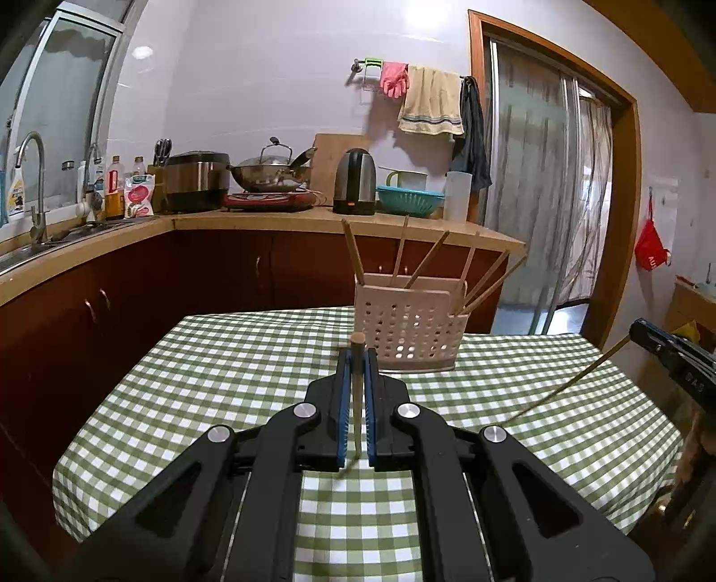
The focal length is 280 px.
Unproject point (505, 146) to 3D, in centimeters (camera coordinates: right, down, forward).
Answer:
(92.1, -88.8, 137.4)

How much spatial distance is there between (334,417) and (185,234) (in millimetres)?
906

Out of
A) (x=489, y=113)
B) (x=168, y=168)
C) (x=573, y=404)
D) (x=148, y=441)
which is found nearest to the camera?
(x=148, y=441)

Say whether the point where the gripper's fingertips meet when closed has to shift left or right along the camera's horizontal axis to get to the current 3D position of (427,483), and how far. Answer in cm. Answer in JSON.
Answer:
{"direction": "right", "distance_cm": 1.6}

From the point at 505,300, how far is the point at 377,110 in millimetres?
1439

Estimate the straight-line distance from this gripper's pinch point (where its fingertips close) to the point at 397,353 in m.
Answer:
0.308

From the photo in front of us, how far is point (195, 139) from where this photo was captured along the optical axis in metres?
1.141

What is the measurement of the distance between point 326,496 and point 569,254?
2128mm

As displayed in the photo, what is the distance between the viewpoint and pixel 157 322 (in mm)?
705

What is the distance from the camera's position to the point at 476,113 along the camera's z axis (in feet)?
3.315

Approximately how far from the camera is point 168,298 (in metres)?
0.765

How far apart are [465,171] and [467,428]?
1144mm

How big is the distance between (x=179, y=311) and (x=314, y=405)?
98.3 centimetres

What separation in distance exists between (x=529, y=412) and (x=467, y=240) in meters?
0.529

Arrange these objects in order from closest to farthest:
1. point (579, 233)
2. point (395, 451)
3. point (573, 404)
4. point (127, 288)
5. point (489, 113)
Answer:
point (395, 451) → point (573, 404) → point (127, 288) → point (489, 113) → point (579, 233)

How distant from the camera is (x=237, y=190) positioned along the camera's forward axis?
3.603ft

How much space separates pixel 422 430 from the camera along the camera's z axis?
0.069 meters

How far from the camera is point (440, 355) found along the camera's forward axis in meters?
0.433

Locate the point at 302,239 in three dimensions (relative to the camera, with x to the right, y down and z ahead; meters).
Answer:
(-0.158, -0.142, 0.768)

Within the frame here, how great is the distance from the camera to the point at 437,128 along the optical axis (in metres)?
1.045

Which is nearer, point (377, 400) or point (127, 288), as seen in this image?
point (377, 400)

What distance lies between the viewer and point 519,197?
148.0 cm

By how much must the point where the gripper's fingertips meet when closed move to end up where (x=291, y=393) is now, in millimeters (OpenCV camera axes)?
(-94, 113, 235)

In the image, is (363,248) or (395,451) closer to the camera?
(395,451)

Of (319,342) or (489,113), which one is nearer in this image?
(319,342)

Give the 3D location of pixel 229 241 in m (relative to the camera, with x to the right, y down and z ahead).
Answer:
(-0.392, -0.145, 0.771)

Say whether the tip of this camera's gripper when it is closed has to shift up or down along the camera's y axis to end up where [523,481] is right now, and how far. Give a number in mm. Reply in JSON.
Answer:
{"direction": "down", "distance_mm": 17}
